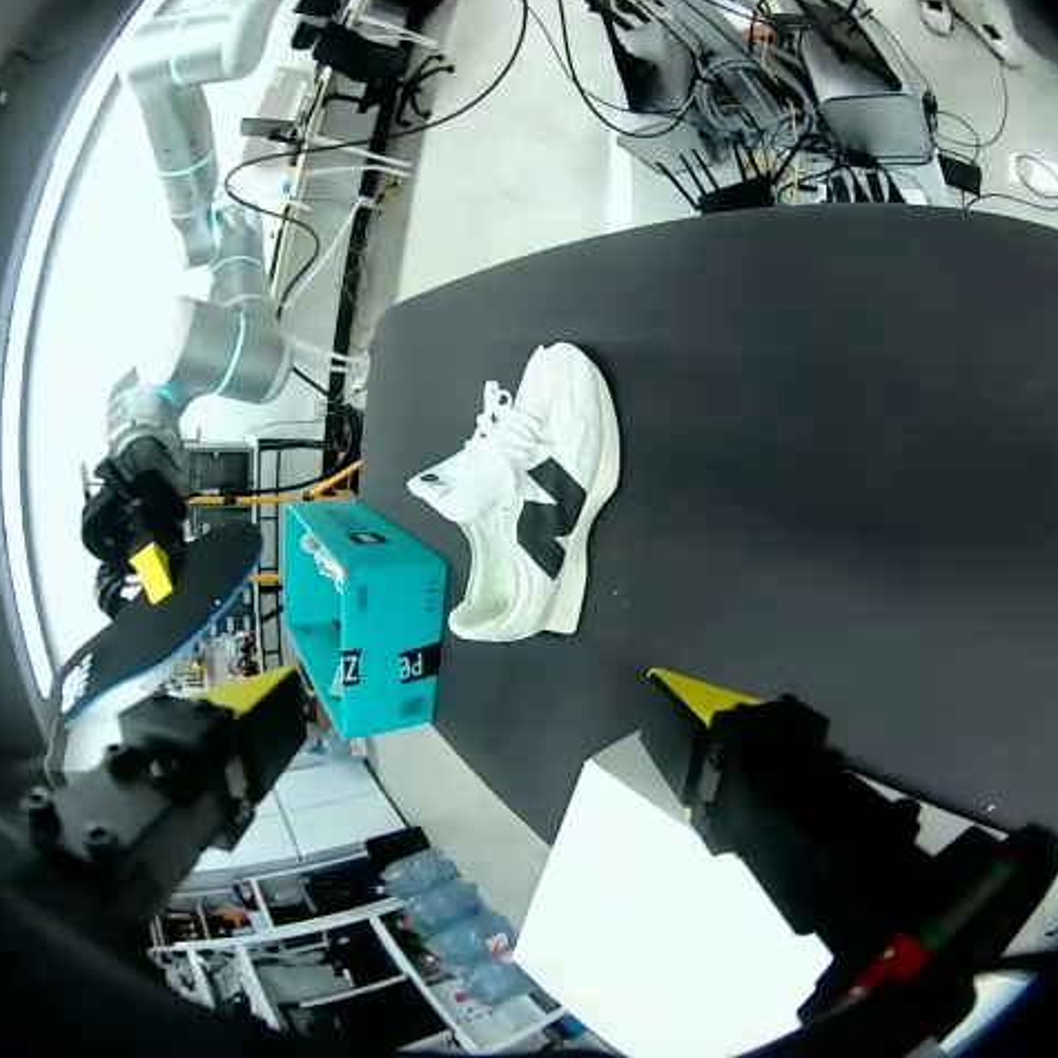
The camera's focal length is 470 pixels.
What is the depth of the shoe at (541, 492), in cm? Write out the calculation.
Physical size: about 18.0 cm
Endpoints: (413, 492), (613, 492)
Size in pixels = 613 - 413 = 200 px
Depth = focal length * physical size / size in pixels = 470 * 18.0 / 200 = 42.3 cm
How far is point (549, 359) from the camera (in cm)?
41.6
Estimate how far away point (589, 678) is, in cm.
44.3
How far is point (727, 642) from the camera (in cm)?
31.8
